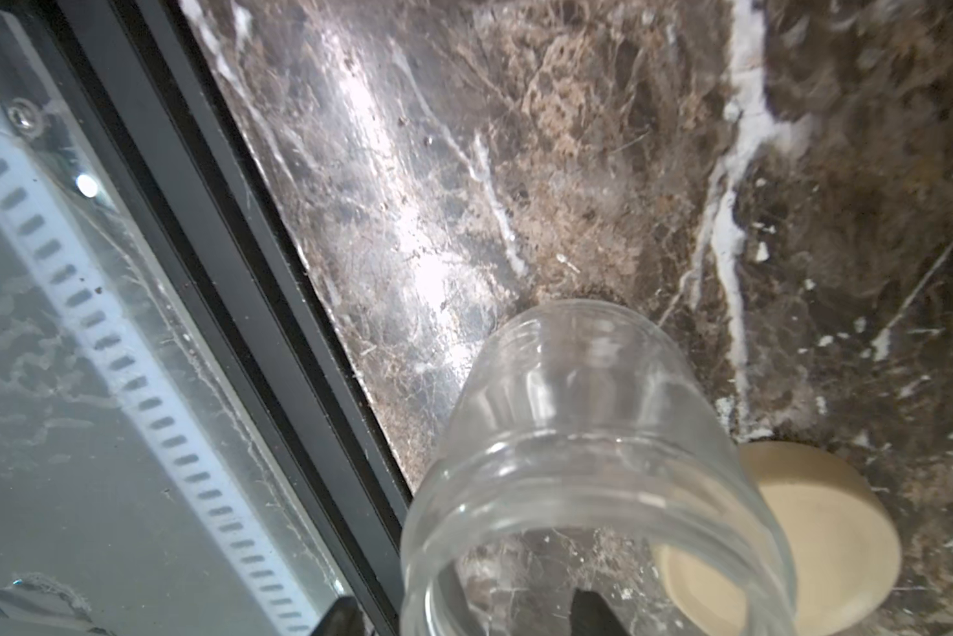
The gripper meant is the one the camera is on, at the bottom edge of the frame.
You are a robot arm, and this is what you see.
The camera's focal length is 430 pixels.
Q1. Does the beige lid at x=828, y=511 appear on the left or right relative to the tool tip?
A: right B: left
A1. A: right

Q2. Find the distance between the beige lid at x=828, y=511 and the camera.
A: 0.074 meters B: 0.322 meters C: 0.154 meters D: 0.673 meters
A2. C: 0.154 meters

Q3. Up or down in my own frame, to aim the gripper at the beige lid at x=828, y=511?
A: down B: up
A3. A: down

